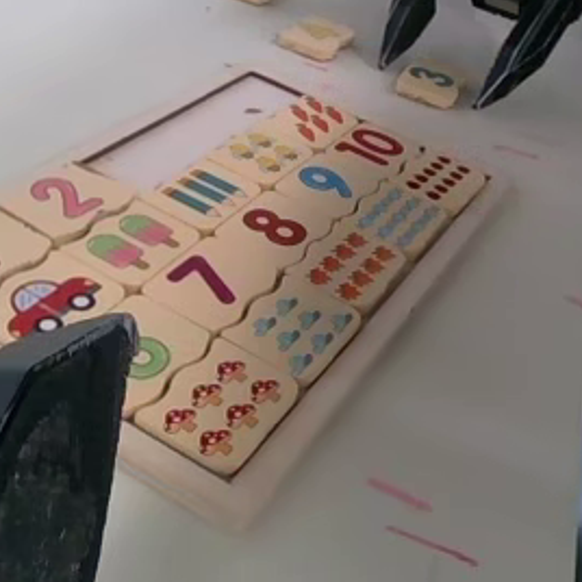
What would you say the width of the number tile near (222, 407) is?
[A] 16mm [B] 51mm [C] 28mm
C
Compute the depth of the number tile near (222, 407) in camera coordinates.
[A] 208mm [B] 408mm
A
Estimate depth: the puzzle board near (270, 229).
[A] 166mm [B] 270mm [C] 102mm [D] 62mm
B
